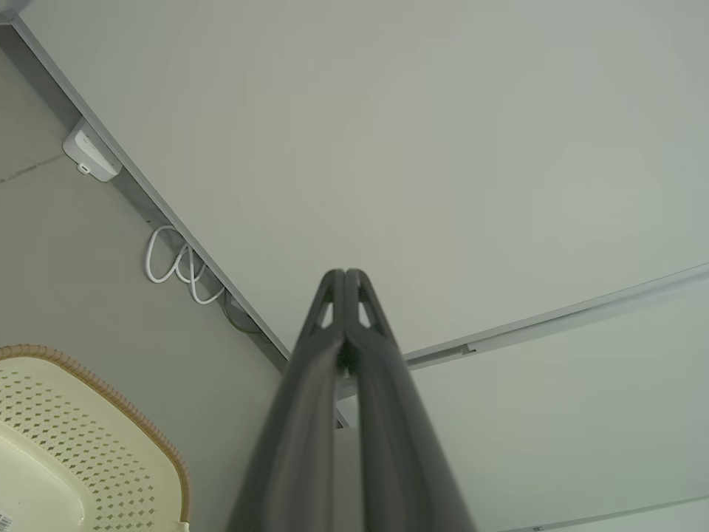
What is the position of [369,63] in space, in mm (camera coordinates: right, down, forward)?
(23, -308, 538)

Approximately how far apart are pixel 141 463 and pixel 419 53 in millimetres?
669

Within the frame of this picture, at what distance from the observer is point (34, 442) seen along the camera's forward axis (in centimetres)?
41.5

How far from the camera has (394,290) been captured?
0.792 meters

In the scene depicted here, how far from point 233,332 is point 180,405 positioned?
0.761 ft

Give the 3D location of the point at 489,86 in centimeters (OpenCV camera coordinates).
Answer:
(21.0, -28.1, 55.2)

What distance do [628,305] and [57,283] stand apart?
1.089 metres

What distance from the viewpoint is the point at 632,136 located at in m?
0.589

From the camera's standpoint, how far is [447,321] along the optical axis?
844 millimetres

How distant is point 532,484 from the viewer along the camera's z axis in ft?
4.207

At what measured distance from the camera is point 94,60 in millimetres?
541

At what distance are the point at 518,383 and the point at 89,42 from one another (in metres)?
1.152

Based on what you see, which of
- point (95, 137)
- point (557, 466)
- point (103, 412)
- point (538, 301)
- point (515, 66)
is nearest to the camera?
point (103, 412)

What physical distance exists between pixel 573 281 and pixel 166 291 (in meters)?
0.839

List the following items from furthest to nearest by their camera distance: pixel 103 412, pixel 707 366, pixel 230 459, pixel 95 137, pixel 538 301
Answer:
1. pixel 707 366
2. pixel 538 301
3. pixel 230 459
4. pixel 95 137
5. pixel 103 412

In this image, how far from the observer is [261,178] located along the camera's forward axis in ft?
2.133

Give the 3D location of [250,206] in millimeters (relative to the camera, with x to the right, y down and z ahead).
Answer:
(-196, -113, 683)

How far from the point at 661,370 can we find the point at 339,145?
991 millimetres

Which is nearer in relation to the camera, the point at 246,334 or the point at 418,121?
the point at 418,121

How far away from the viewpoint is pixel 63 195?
0.580 m

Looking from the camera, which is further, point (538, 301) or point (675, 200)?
point (538, 301)

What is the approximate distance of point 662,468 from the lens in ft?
3.916

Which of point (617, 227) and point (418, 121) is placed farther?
point (617, 227)
